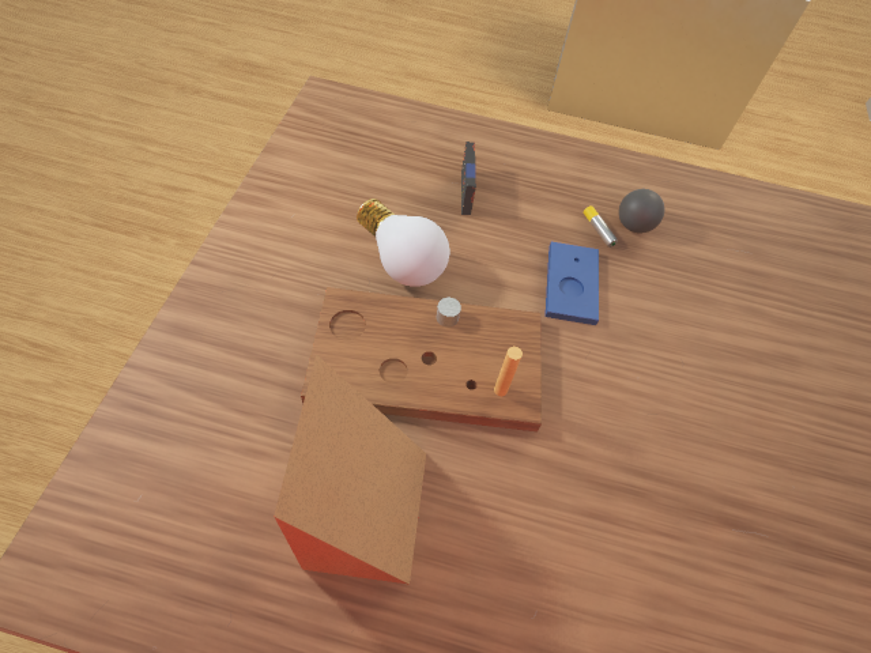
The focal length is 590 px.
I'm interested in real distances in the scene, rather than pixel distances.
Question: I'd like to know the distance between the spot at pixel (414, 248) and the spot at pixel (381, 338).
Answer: 7cm

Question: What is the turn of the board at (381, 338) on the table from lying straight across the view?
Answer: 5°

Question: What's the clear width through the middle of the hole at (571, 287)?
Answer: 2cm

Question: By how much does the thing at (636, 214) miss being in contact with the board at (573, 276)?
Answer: 4cm

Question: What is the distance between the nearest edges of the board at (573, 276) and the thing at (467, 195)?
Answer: 8cm

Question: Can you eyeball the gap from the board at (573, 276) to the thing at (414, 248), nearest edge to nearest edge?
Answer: 9cm

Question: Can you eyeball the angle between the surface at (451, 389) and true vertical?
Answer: 90°

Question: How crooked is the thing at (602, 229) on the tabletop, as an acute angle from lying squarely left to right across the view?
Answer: 67°

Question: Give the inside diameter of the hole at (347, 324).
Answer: 3cm

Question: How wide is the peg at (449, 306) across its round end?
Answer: 2cm

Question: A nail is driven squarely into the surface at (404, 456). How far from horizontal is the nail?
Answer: 29°

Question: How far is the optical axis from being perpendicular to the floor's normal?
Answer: 57°

